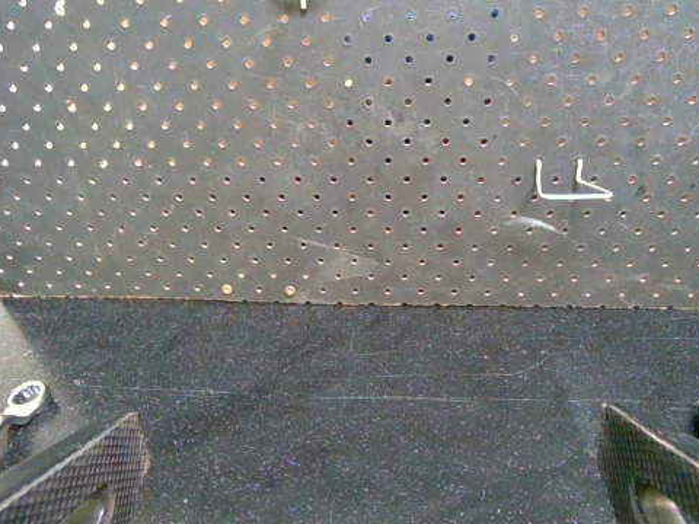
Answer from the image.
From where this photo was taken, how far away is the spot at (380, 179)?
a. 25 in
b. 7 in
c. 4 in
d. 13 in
d
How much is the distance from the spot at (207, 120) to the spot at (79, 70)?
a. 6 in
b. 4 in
b
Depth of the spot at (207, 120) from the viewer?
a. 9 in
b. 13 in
b
